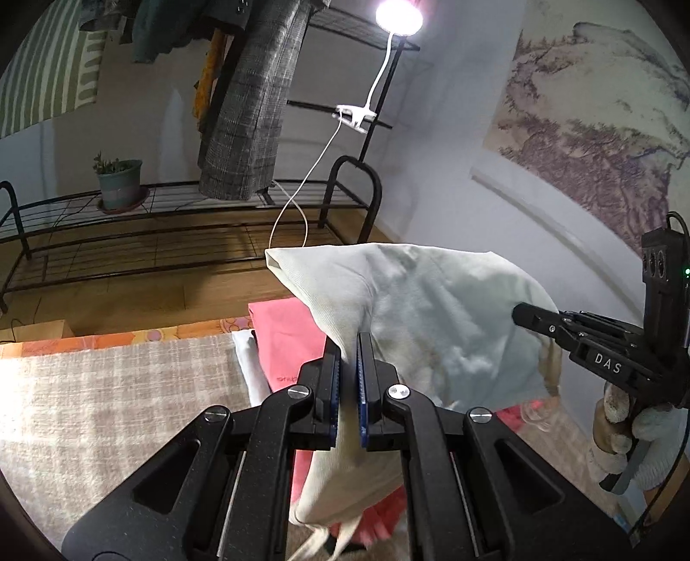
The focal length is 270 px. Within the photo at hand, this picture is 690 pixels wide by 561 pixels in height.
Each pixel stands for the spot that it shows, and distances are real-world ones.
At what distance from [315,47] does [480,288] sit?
1217mm

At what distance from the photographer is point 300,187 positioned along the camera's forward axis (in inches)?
39.65

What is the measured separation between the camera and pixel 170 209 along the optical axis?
0.645 meters

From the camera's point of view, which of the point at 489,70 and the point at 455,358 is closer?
the point at 455,358

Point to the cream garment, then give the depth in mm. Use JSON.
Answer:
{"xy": [431, 324], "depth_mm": 162}

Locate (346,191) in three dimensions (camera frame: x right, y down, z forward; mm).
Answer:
(4, -328, 1046)

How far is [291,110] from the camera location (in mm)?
1018

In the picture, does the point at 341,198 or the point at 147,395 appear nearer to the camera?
the point at 147,395

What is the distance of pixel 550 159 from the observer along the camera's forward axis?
619 millimetres

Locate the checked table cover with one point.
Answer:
(108, 389)

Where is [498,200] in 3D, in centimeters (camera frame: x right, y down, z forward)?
(56.6, -26.7, 83.7)

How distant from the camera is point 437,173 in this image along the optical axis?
3.533 ft

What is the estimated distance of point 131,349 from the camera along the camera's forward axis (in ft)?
0.698

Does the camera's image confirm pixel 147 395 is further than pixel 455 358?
Yes

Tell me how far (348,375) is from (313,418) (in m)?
0.037

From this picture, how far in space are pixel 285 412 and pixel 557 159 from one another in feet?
3.198

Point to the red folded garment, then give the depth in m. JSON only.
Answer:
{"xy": [289, 341], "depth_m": 0.207}

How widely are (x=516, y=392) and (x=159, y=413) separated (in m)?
0.309

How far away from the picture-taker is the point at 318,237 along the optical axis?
117.4 centimetres

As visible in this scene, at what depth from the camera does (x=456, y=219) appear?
3.356 ft
